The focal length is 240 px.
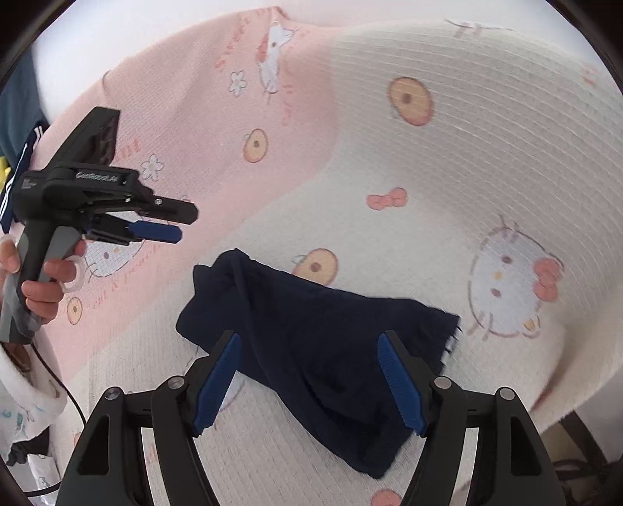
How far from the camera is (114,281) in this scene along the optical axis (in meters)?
0.403

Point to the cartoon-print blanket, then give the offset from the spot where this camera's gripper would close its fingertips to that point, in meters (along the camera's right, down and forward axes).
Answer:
(467, 175), offset (0.149, -0.128, 0.056)

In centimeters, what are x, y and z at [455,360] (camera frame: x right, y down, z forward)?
(12.6, 8.0, 17.6)

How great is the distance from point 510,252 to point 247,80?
525mm

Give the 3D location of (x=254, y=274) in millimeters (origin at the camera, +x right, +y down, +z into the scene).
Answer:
(-60, 5, 253)

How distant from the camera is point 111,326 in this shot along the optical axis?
0.331 meters

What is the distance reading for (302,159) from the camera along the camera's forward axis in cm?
40.2

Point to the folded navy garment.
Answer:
[311, 343]

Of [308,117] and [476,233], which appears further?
[308,117]

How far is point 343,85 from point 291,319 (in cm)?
29.2

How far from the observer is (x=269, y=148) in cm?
43.4

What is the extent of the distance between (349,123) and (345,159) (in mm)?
64

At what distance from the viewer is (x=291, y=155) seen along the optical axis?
1.356 feet

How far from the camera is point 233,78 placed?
36.0cm

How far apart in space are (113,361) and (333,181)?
0.467 m

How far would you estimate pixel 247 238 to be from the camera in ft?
1.140

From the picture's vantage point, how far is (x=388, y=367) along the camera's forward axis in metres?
0.094

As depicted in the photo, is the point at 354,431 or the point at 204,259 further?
the point at 204,259
